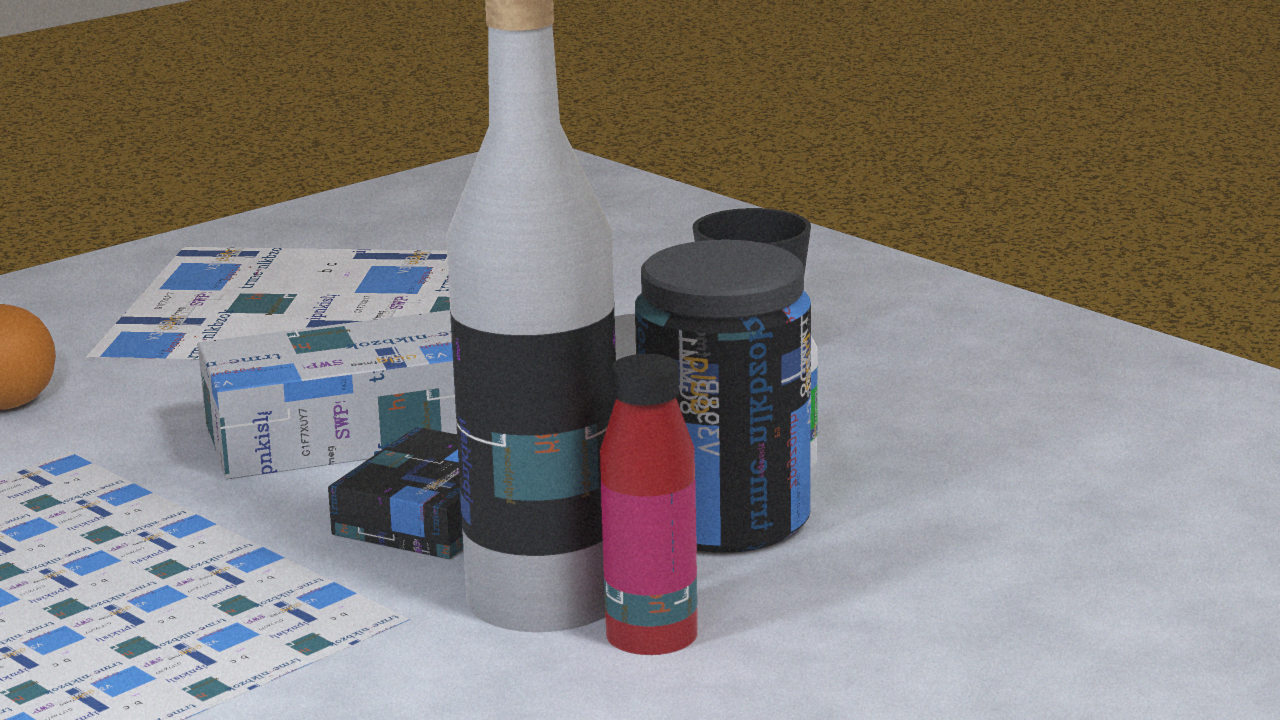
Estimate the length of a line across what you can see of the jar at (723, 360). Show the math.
Actual span ≈ 15.7 cm
Endpoints: (723, 240), (723, 552)
Apparent span = 552 - 240 = 312 px
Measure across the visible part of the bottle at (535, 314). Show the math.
Actual span ≈ 7.4 cm
Endpoints: (451, 319), (614, 311)
Apparent span = √((614 - 451)² + (319 - 311)²) = 163 px
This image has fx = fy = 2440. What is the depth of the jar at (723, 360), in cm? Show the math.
Distance = focal length × actual span / apparent span = 2440 × 15.7 / 312 = 122.8 cm
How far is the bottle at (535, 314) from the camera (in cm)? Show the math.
Distance = focal length × actual span / apparent span = 2440 × 7.4 / 163 = 110.8 cm
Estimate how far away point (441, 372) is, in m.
1.342
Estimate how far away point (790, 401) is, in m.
1.206
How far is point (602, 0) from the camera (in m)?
6.275
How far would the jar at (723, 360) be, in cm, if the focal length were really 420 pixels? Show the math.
Distance = focal length × actual span / apparent span = 420 × 15.7 / 312 = 21.1 cm
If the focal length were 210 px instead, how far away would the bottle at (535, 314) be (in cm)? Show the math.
Distance = focal length × actual span / apparent span = 210 × 7.4 / 163 = 9.5 cm
